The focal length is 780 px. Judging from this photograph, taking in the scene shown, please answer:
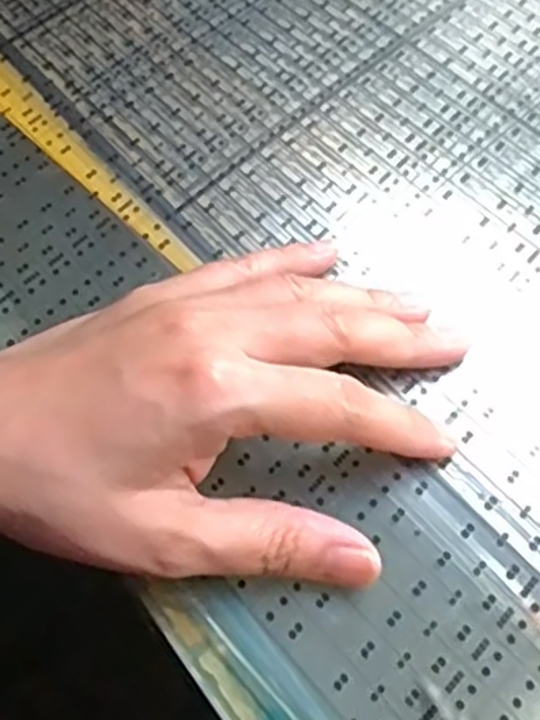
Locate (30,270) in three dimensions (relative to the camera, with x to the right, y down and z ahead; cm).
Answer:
(-8.9, -3.4, 28.4)

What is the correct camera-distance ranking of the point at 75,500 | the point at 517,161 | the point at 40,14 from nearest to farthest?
the point at 75,500, the point at 517,161, the point at 40,14

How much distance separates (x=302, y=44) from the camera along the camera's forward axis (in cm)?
32.6

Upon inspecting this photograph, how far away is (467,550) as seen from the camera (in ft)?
0.819

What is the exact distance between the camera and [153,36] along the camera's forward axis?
1.073 ft

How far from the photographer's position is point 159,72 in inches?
12.56

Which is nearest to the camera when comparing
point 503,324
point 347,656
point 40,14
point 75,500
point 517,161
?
point 75,500

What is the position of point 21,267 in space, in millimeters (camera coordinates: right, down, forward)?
(-92, -35, 285)

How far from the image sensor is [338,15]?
0.334 m

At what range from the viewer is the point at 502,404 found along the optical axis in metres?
0.266

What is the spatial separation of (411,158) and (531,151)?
4.8 cm

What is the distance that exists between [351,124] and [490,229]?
6.9 centimetres

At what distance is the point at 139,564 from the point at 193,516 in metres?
0.019

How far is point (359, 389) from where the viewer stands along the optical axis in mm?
236

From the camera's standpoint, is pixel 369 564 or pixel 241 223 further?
pixel 241 223

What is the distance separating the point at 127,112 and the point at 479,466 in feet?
0.625

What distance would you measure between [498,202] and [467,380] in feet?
0.243

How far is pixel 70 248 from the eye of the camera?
288mm

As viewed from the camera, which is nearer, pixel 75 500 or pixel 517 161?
pixel 75 500

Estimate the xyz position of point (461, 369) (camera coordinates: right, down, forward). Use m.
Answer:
(0.063, 0.001, 0.270)

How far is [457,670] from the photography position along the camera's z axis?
0.240m

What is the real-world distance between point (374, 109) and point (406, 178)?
0.037 metres
